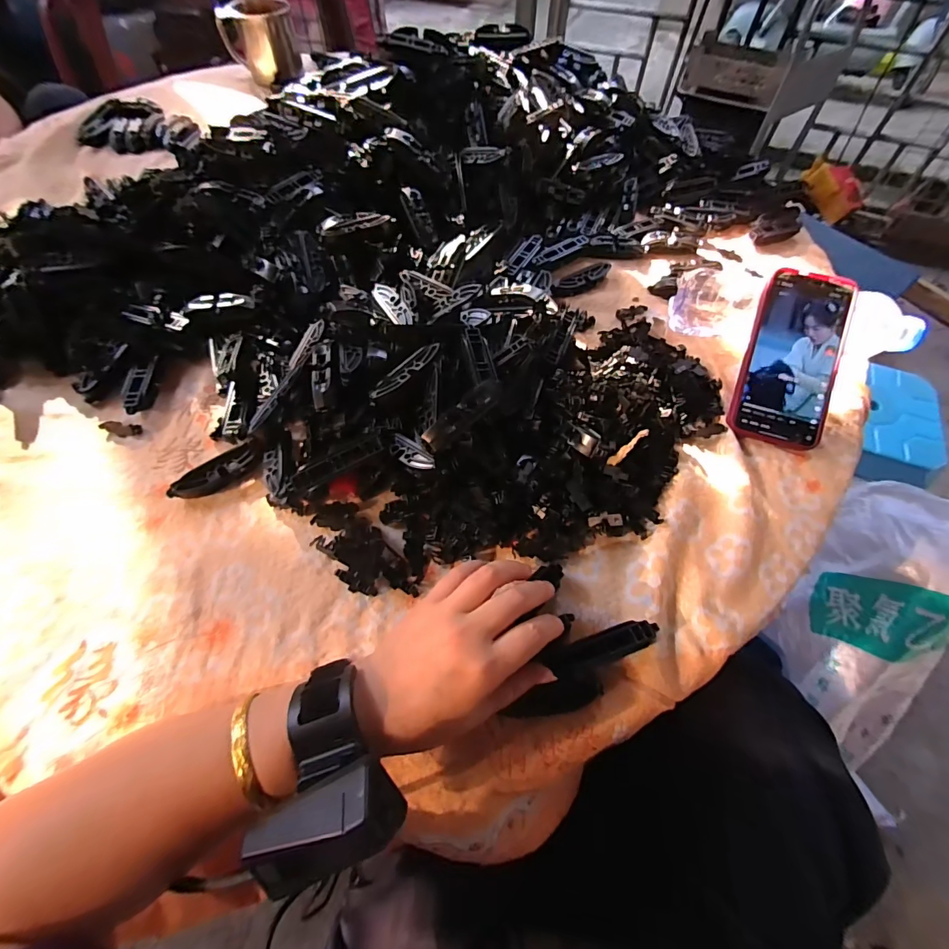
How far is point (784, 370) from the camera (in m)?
0.39
